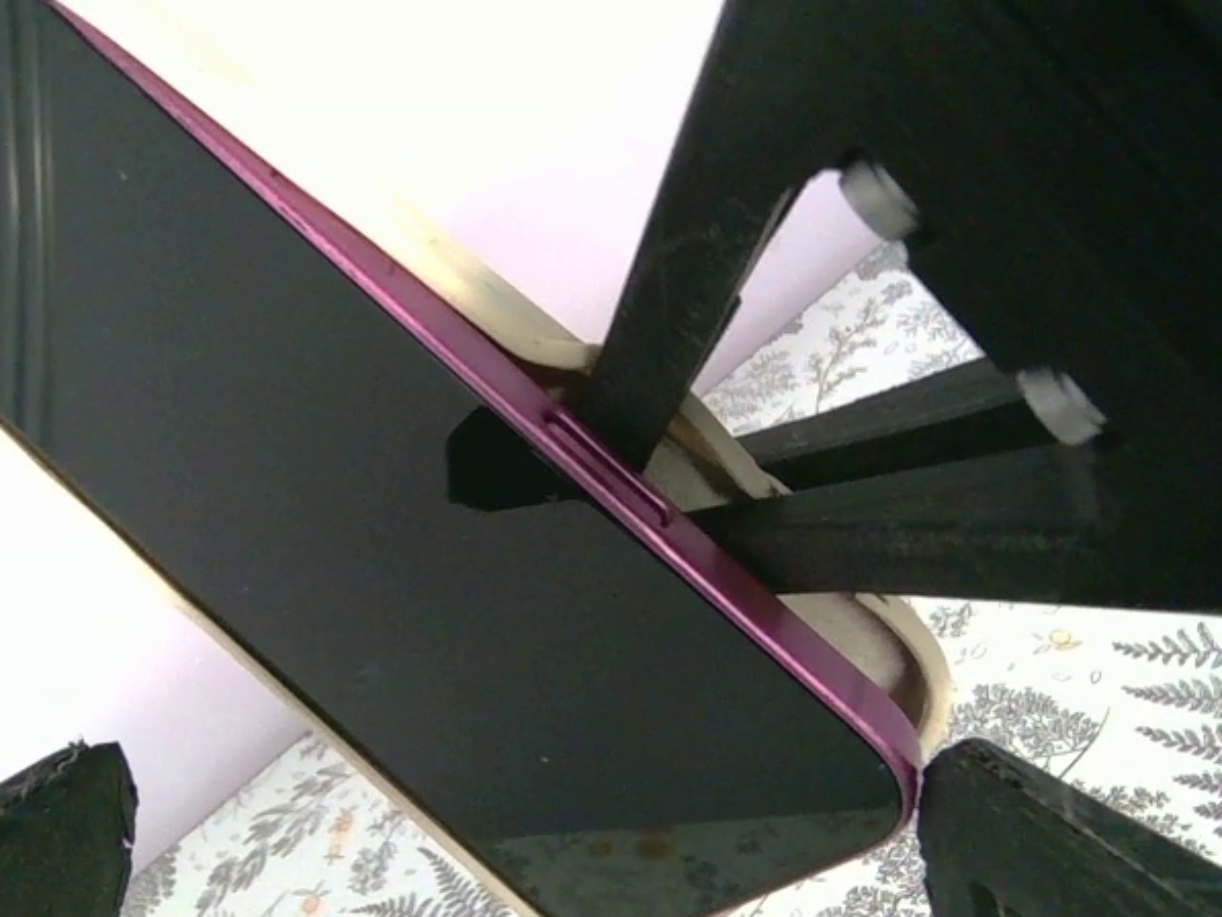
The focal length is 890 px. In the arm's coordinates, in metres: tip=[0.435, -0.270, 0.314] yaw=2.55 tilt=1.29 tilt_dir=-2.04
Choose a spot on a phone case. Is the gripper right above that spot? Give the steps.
Phone case: at (703, 473)
Going straight down, the gripper lands at: (627, 913)
Offset right in the picture ~ 0.027 m
Offset up in the picture ~ 0.029 m
Picture right, in the arm's axes = (cos(yaw), sin(yaw)) = (cos(2.55), sin(2.55)) = (-0.830, 0.558)
Picture up, in the arm's axes = (-sin(yaw), cos(yaw)) = (-0.558, -0.830)
Move = offset right * picture right + offset up * picture up = 0.027 * (-0.830, 0.558) + 0.029 * (-0.558, -0.830) = (-0.039, -0.009) m
Target = tip + move = (0.435, -0.270) + (-0.039, -0.009) = (0.396, -0.279) m
Length of the move = sqrt((-0.039)**2 + (-0.009)**2) = 0.040 m
Lined up (within 0.02 m)? 0.040 >= 0.02, so no
